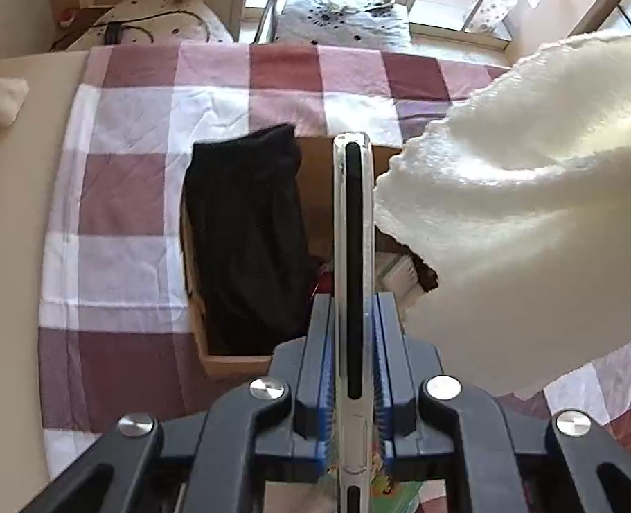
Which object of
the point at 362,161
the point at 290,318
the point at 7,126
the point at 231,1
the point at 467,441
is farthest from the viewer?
the point at 231,1

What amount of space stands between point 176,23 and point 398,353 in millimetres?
1143

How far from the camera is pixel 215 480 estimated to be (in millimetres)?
60

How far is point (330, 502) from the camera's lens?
37.3 cm

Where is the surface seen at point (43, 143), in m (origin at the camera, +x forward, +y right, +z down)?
(0.470, -0.365, -0.134)

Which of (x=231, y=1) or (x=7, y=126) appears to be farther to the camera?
(x=231, y=1)

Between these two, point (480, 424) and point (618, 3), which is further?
point (618, 3)

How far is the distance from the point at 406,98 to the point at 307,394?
0.597 m

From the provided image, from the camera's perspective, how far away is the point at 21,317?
1.305 feet

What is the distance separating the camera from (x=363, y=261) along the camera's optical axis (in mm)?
102

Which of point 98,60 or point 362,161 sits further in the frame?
point 98,60

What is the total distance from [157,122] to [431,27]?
1.821m

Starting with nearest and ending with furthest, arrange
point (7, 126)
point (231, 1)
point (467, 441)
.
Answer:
1. point (467, 441)
2. point (7, 126)
3. point (231, 1)

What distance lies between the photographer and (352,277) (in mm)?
103

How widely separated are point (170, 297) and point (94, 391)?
0.135 metres

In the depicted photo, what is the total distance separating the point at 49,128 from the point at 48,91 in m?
0.069

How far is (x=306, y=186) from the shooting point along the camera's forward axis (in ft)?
1.293

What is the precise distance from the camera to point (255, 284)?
1.130 feet

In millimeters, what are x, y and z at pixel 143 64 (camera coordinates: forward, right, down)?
(536, -256, -266)

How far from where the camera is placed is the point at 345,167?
0.096 metres

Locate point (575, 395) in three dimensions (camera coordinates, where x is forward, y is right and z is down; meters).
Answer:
(0.480, 0.343, 0.201)

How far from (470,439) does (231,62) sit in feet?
1.984

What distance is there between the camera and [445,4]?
2.015 metres
